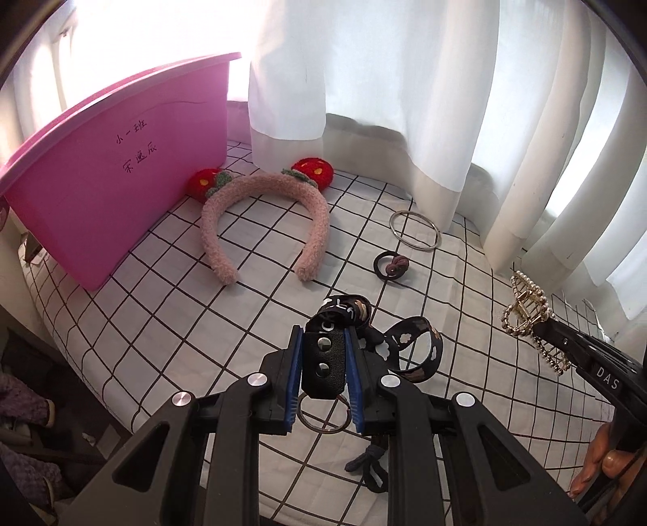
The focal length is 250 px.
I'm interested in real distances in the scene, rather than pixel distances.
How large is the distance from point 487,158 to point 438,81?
145 mm

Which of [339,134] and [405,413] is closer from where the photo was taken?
[405,413]

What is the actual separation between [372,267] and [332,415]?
157 mm

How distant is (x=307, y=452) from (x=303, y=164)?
0.326m

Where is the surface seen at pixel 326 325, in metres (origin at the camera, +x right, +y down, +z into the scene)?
(0.001, 0.028, 0.124)

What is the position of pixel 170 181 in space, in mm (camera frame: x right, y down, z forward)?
(-194, -114, 256)

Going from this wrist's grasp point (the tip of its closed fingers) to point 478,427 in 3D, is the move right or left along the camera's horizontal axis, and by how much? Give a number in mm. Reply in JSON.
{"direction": "right", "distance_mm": 46}

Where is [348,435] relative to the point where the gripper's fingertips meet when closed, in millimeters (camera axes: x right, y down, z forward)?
(20, 95, 34)

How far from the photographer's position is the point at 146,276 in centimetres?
22.5

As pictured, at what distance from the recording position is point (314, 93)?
0.250m

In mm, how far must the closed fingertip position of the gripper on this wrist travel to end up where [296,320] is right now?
94

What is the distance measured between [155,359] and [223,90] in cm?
33.6

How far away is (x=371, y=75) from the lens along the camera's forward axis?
26.0 cm

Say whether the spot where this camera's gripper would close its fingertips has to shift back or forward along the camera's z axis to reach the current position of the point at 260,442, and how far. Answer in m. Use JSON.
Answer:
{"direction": "forward", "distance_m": 0.023}

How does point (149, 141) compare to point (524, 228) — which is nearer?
point (149, 141)

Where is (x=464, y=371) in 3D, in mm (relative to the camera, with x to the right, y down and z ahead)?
(138, 99, 202)

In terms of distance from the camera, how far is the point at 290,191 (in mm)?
305

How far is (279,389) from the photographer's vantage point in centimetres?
7.4

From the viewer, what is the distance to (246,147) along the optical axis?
40.4 cm

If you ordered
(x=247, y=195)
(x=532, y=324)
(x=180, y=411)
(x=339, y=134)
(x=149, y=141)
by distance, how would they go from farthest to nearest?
(x=339, y=134), (x=247, y=195), (x=149, y=141), (x=532, y=324), (x=180, y=411)

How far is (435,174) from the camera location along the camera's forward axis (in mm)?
266

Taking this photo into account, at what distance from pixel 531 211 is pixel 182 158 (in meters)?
0.425

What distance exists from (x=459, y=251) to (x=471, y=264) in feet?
0.081

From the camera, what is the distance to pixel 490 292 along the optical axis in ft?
0.867

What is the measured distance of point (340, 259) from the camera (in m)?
0.267

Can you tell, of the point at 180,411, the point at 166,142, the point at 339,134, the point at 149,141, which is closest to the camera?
the point at 180,411

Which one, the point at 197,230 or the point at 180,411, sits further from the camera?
the point at 197,230
